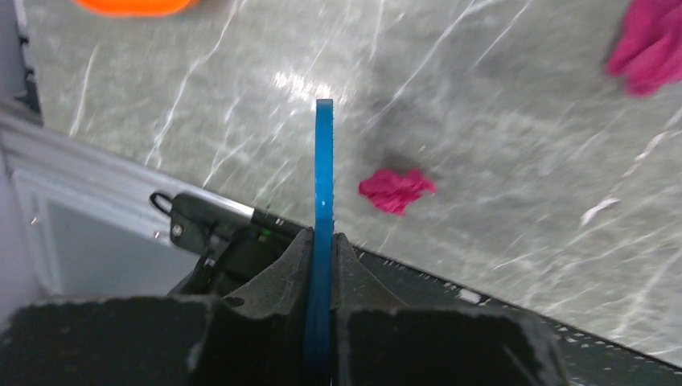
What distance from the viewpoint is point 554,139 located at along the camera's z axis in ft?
0.849

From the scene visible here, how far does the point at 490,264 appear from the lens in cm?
32.4

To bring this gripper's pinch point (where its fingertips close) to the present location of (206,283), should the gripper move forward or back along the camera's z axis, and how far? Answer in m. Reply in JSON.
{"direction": "forward", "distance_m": 0.106}

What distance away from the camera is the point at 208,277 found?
26.4 centimetres

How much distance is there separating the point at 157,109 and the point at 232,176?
3.50 inches

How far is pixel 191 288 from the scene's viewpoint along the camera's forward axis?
0.804 ft

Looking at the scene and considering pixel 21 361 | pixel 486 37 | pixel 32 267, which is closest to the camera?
pixel 21 361

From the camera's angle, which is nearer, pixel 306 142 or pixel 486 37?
pixel 486 37

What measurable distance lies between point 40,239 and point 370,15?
477mm

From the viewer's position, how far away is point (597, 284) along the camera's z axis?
31.2cm

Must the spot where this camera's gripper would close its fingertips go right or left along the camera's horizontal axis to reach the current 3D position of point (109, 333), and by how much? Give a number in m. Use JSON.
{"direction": "left", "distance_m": 0.016}

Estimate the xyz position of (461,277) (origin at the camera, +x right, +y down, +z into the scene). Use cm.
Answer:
(11.8, 8.0, 33.7)

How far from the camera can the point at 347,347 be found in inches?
1.29

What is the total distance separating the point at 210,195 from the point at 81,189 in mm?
157

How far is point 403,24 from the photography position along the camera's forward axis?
0.241 m

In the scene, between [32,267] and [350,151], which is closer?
[350,151]

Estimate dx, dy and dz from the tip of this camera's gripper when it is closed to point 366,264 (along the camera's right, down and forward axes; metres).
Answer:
(0.032, 0.052, 0.201)

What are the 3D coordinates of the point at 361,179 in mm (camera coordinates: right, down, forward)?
(19, -14, 307)

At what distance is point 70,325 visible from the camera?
0.112 feet

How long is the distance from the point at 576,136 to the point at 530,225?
0.269 feet

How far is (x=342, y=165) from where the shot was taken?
0.304 metres

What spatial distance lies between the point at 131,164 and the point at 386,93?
10.33 inches

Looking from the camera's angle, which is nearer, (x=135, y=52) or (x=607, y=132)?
(x=607, y=132)

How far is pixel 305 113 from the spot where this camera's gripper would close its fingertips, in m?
0.164

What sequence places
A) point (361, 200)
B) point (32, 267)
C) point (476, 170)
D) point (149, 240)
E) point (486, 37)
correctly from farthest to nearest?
point (32, 267) → point (149, 240) → point (361, 200) → point (476, 170) → point (486, 37)

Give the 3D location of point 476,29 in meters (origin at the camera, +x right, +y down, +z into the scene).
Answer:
(0.093, -0.113, 0.234)

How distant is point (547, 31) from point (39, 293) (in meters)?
0.666
